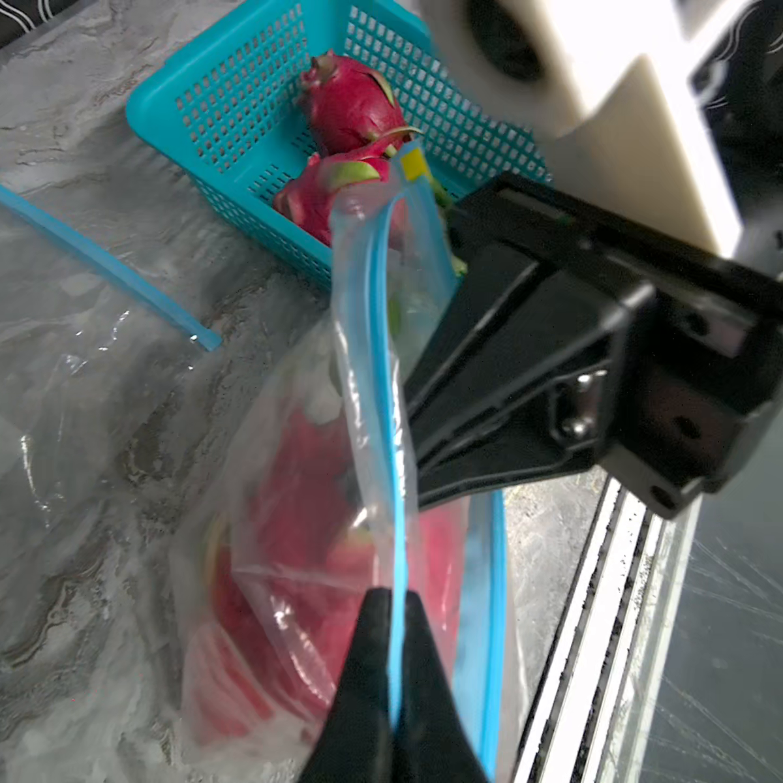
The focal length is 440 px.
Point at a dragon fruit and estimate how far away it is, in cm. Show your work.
Location: (350, 107)
Edges: (310, 131), (388, 82)
Size in the image = √((388 - 310)² + (131 - 82)²) = 92 px
Actual size ≈ 8.3 cm
Depth = focal length · actual size / size in the image = 440 · 8.3 / 92 = 39.7 cm
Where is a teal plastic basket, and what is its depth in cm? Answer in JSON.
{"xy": [211, 109], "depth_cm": 37.9}
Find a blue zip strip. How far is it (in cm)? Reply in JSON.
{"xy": [93, 254], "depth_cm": 38.5}
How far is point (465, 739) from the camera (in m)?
0.060
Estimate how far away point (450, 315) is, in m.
0.122
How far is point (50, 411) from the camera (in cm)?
33.7
